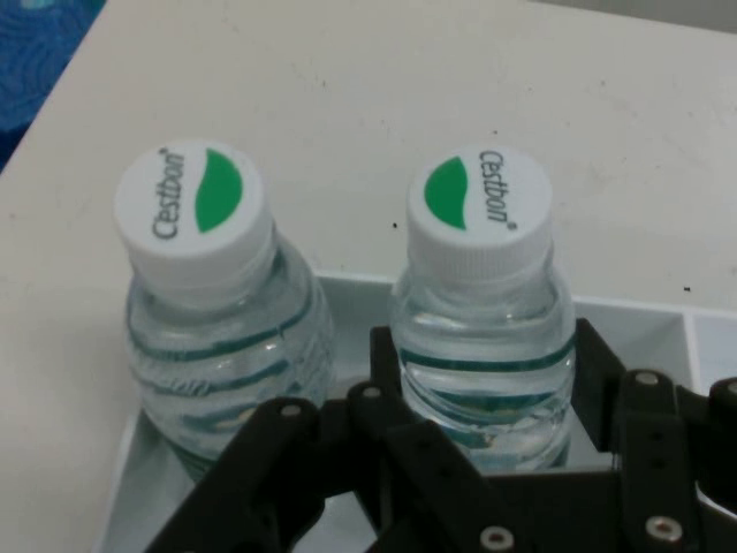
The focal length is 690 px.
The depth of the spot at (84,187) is 36.3 cm.
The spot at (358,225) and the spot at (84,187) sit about 14.3 cm from each other.
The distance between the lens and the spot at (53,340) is 31.6 cm.
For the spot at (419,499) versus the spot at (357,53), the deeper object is the spot at (357,53).
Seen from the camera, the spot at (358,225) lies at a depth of 35.3 cm.
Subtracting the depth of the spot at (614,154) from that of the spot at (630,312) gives -13.7 cm.
